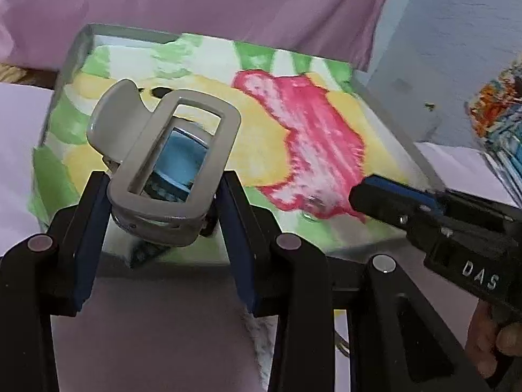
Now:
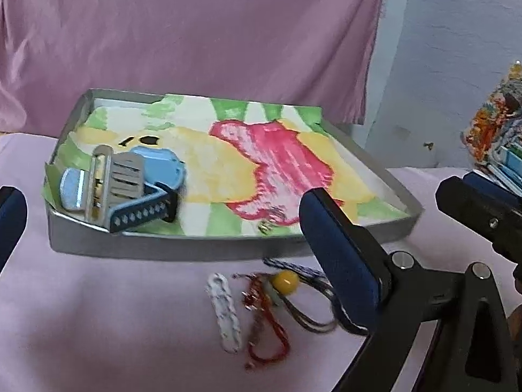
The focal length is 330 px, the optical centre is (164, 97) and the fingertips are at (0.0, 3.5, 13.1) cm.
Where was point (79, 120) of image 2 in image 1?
[76, 64]
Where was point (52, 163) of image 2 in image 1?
[44, 142]
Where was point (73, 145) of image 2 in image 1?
[69, 105]
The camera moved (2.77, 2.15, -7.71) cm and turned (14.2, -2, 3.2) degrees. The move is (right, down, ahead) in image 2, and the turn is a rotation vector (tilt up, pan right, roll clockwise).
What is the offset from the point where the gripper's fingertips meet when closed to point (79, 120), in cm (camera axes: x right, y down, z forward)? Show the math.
In image 1: (76, 64)
Lens distortion: small
Corrected for the turn = (76, 64) rotated by (-14.2, 2, -3.2) degrees = (88, 151)
Shift in y = 151 - 120 = 31 px
Pixels from centre = 151 - 97 = 54 px
Depth = (focal length * move down - pixels from centre * move ahead) / shift = (330 * 2.15 - 54 * (-7.71)) / 31 = (709.5 - (-416.34)) / 31 = 1125.84 / 31 = 36.3 cm
Right of the camera ~ -9.5 cm
Down from the camera ~ 2.6 cm
Offset = (right, down, depth) - fingertips = (-9.5, 2.6, 36.3) - (0.0, 3.5, 13.1) = (-9.5, -0.9, 23.2) cm
Between the fingers? no
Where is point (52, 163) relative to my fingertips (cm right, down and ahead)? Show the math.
In image 1: (44, 142)
Lens distortion: small
Corrected for the turn = (44, 142) rotated by (-14.2, 2, -3.2) degrees = (54, 236)
Shift in y = 236 - 163 = 73 px
Pixels from centre = 236 - 97 = 139 px
Depth = (focal length * move down - pixels from centre * move ahead) / shift = (330 * 2.15 - 139 * (-7.71)) / 73 = (709.5 - (-1071.69)) / 73 = 1781.19 / 73 = 24.4 cm
Right of the camera ~ -8.7 cm
Down from the camera ~ 5.1 cm
Offset = (right, down, depth) - fingertips = (-8.7, 5.1, 24.4) - (0.0, 3.5, 13.1) = (-8.7, 1.6, 11.3) cm
Between the fingers? no
